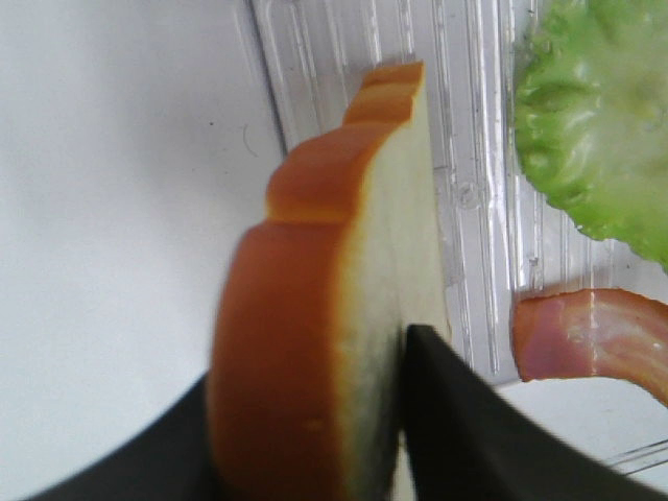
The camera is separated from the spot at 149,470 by 6.6 centimeters.
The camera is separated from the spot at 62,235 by 16.9 centimeters.
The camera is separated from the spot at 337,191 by 7.4 centimeters.
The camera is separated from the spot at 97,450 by 20.2 centimeters.
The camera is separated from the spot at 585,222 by 19.2 centimeters.
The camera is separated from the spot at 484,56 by 17.4 centimeters.
